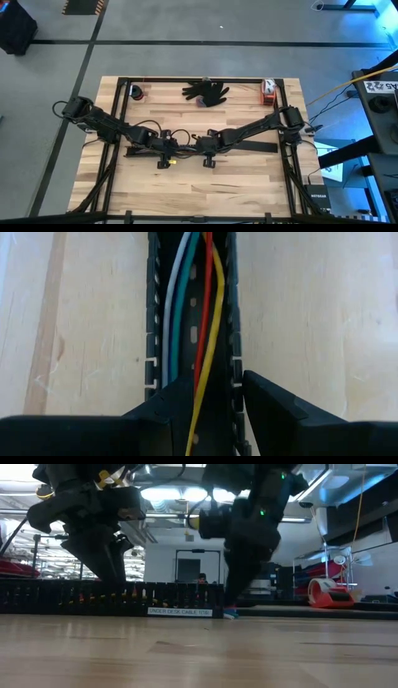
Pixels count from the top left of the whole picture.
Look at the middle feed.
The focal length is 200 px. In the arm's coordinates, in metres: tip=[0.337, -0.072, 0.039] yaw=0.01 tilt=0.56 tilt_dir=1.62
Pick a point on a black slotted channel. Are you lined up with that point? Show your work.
Black slotted channel: pixel (151, 325)
Spot straight below the gripper: (216, 382)
Gap right in the image ≈ -0.044 m
Gap up in the image ≈ 0.038 m
Image right, in the arm's axes = (cos(yaw), sin(yaw)) = (cos(0.01), sin(0.01)) = (1.000, 0.010)
Image up, in the arm's axes = (-sin(yaw), cos(yaw)) = (-0.010, 1.000)
Move = gap right * image right + gap up * image up = -0.044 * (1.000, 0.010) + 0.038 * (-0.010, 1.000) = (-0.044, 0.038) m
New position = tip + move = (0.337, -0.072) + (-0.044, 0.038) = (0.293, -0.034) m
Length of the move = sqrt((-0.044)^2 + 0.038^2) = 0.058 m
Lined up (within 0.02 m)? 0.058 >= 0.02, so no
